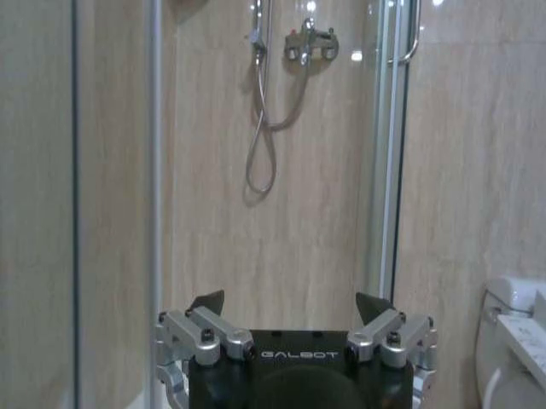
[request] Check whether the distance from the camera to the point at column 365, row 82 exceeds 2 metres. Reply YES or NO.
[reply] NO
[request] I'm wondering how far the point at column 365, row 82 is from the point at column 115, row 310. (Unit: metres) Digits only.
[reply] 1.086
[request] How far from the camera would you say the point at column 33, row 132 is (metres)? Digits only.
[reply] 0.652
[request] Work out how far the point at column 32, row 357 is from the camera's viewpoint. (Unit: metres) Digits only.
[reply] 0.666
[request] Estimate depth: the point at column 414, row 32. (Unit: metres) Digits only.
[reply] 0.679
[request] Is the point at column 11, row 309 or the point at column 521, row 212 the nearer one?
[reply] point at column 11, row 309
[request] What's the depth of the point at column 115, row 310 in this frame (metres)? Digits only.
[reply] 0.922
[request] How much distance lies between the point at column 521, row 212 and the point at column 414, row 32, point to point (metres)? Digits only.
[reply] 0.712
